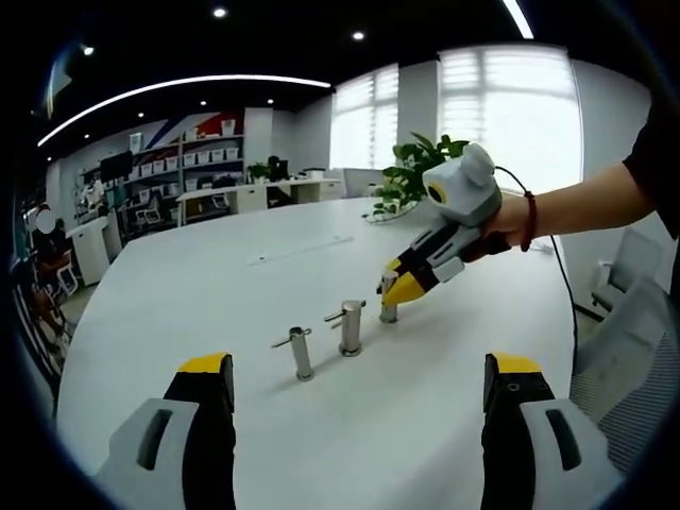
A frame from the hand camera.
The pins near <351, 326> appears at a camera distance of 8.8in.
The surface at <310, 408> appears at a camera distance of 6.7in.
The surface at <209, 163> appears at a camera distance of 157.5in.
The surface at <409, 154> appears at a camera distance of 32.1in.
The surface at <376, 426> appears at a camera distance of 6.1in.
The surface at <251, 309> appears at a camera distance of 12.0in.
